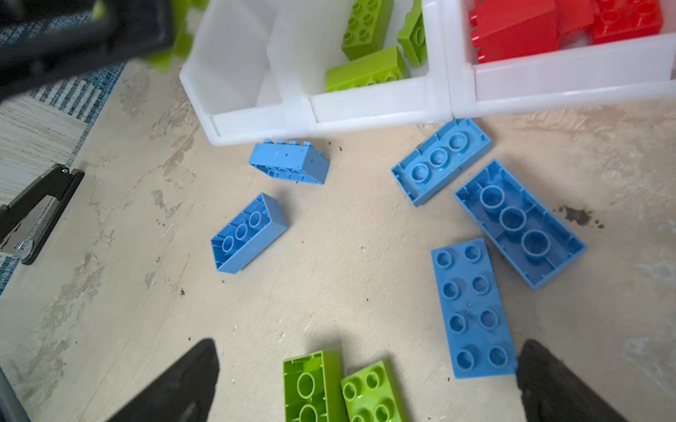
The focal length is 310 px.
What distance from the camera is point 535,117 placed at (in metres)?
0.188

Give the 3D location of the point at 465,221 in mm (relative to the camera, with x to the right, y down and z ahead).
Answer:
(83, 6, 194)

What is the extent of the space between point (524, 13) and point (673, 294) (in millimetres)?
149

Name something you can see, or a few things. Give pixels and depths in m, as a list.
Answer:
- table [363,278]: 0.223 m
- containers [377,112]: 0.213 m

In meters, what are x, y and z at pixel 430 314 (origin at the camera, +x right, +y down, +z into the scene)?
(0.058, 0.060, 0.192)

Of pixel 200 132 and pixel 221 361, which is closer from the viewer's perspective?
pixel 221 361

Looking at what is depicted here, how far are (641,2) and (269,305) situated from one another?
31.0 cm

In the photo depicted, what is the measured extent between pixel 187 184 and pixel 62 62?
0.317 m

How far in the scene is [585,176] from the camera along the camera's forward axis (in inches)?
6.45

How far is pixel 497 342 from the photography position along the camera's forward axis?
0.152 m

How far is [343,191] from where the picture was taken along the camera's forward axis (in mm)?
254

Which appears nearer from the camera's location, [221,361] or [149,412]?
[149,412]

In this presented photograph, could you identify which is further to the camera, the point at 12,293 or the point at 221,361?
the point at 12,293

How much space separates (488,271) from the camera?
0.161m

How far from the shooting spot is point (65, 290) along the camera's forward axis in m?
0.449

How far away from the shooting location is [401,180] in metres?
0.218

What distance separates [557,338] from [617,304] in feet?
0.108

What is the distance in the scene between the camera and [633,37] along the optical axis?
153 mm
